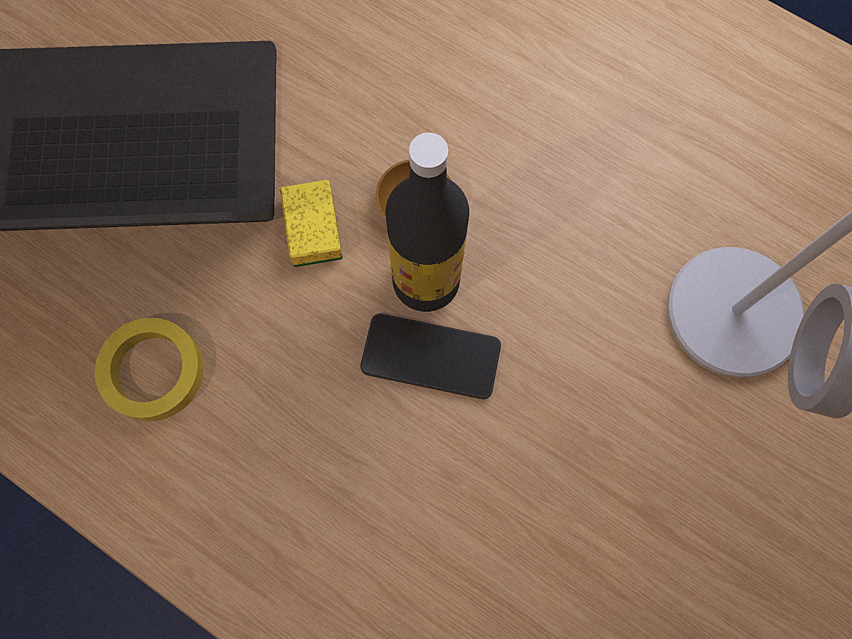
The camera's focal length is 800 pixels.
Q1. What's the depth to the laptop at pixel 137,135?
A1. approximately 939 millimetres

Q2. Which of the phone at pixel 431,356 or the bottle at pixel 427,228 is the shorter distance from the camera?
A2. the bottle

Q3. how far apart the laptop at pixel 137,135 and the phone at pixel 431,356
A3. approximately 433 millimetres

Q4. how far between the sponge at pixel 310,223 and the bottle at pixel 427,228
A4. approximately 234 millimetres

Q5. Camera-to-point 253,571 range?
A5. approximately 815 millimetres

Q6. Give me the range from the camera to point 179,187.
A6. approximately 921 millimetres

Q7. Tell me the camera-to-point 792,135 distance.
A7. approximately 959 millimetres

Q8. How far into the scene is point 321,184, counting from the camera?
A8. approximately 901 millimetres

